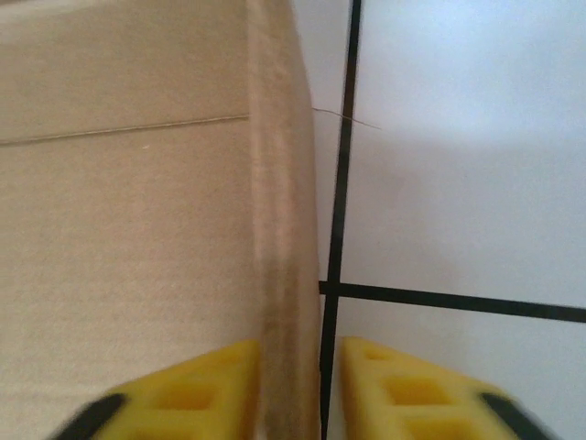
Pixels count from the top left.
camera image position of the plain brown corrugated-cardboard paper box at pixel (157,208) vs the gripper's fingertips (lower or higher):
higher
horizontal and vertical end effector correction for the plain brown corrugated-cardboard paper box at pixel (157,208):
left: 2 in and up: 1 in
